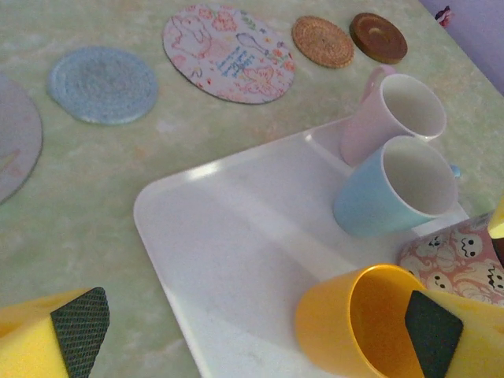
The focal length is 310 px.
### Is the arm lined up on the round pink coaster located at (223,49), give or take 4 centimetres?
No

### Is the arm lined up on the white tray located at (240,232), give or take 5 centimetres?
No

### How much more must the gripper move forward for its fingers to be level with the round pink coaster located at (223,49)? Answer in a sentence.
In the pointing direction, the distance still to close between the jaws and the round pink coaster located at (223,49) is 39 centimetres.

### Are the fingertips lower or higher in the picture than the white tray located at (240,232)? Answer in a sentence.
In the picture, the fingertips appear lower than the white tray located at (240,232).

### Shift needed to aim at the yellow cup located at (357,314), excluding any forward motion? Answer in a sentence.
In the wrist camera view, aligning the jaws with the yellow cup located at (357,314) takes a move of 10 centimetres right and 18 centimetres down.

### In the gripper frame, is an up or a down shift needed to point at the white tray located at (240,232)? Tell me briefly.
It's down.

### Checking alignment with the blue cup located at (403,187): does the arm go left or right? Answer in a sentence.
From the hand's current position, the blue cup located at (403,187) is to the right.

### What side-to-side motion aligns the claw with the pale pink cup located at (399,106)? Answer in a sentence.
The side-to-side move that centers the gripper on the pale pink cup located at (399,106) is 17 centimetres right.

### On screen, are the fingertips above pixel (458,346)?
Yes.

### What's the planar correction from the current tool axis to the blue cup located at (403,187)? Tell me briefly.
The gripper should go 16 centimetres right and 9 centimetres down.

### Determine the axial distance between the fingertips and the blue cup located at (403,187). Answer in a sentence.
The forward offset of the blue cup located at (403,187) from the gripper's fingertips along the gripper's axis is 23 centimetres.

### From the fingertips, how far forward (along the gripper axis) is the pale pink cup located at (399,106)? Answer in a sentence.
The approach depth from the fingertips to the pale pink cup located at (399,106) is about 30 centimetres.

